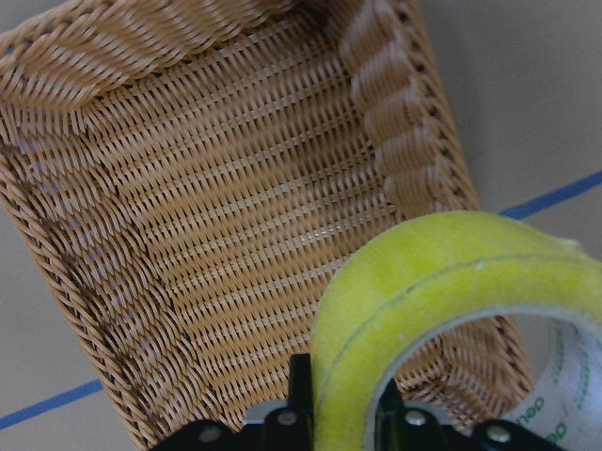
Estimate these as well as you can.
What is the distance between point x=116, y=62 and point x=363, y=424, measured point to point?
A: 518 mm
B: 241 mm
B
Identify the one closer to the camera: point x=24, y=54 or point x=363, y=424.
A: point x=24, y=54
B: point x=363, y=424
B
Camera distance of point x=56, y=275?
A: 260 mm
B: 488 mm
A
